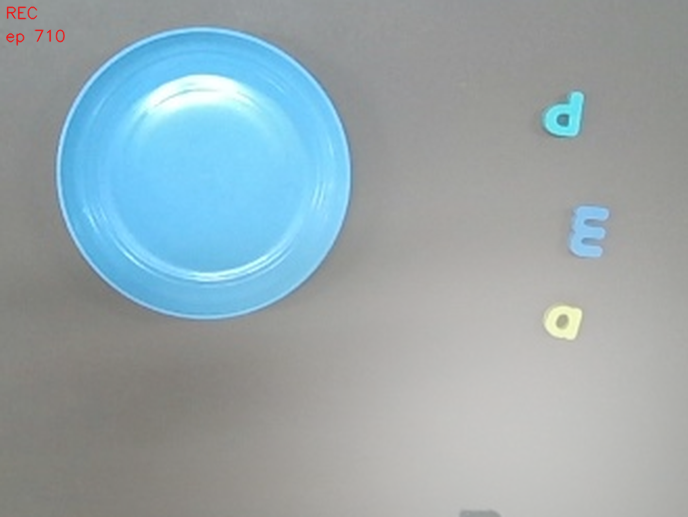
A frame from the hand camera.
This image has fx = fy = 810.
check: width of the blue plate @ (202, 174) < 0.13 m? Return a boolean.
False

